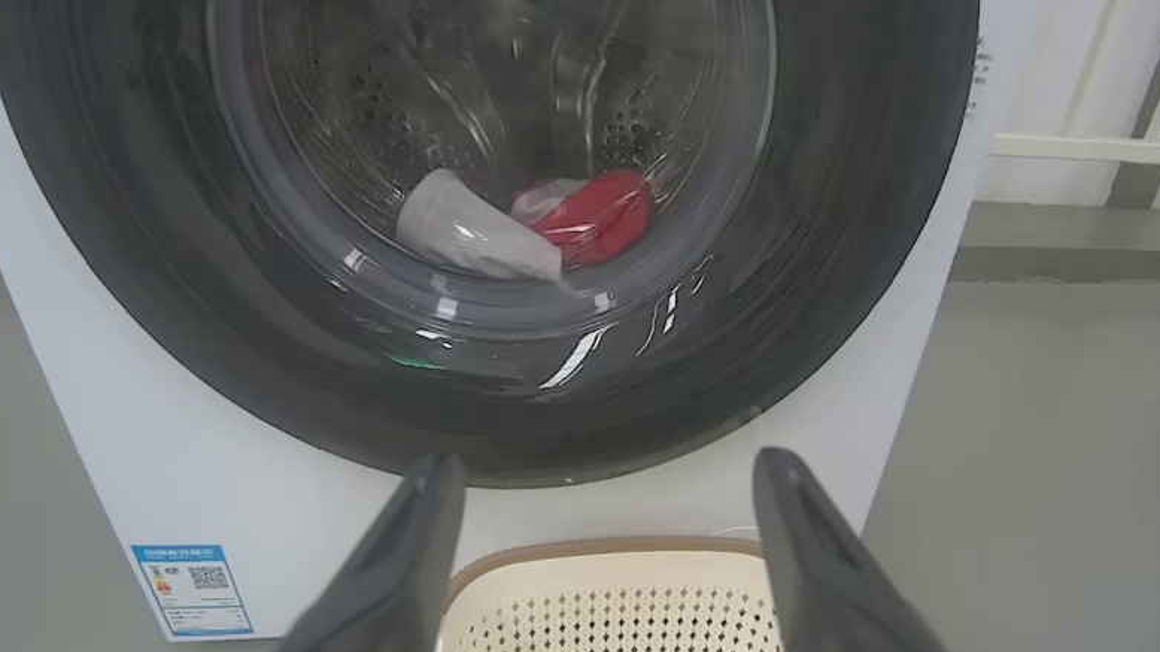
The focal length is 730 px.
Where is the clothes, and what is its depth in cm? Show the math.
Location: (585, 212)
Edge pixels: (534, 230), (652, 205)
Apparent span = sqrt((652 - 534)**2 + (230 - 205)**2) = 121 px
Actual span ~ 8.7 cm
Distance from the camera = focal length * actual span / apparent span = 730 * 8.7 / 121 = 52.5 cm
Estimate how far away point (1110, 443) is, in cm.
90.2
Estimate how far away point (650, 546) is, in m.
0.562
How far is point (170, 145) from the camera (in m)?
0.380
